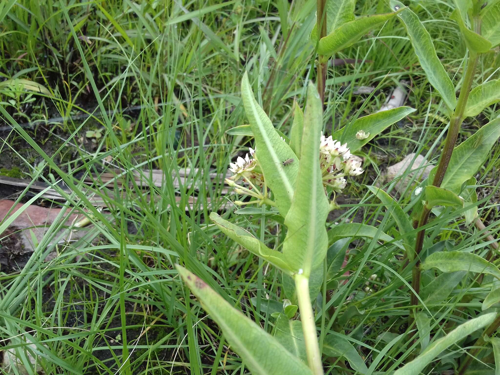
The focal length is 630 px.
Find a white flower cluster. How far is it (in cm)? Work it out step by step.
Pixel: (328, 164)
Edges: (226, 179), (360, 160)
Apparent span = sqrt((360 - 226)^2 + (179 - 160)^2) = 135 px
Physical span ≈ 11.5 cm
Distance from the camera = focal length * physical span / apparent span = 630 * 11.5 / 135 = 53.7 cm
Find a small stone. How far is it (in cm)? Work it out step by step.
Pixel: (402, 168)
Edges: (383, 182), (428, 162)
Apparent span = sqrt((428 - 383)^2 + (182 - 162)^2) = 49 px
Physical span ≈ 7.0 cm
Distance from the camera = focal length * physical span / apparent span = 630 * 7.0 / 49 = 90.0 cm
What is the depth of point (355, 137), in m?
0.584
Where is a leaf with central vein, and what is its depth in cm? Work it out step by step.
Pixel: (308, 197)
Edges: (304, 273), (313, 84)
Apparent span = sqrt((313 - 304)^2 + (273 - 84)^2) = 189 px
Physical span ≈ 13.2 cm
Distance from the camera = focal length * physical span / apparent span = 630 * 13.2 / 189 = 44.0 cm
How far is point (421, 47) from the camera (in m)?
0.563
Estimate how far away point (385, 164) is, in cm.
96.0
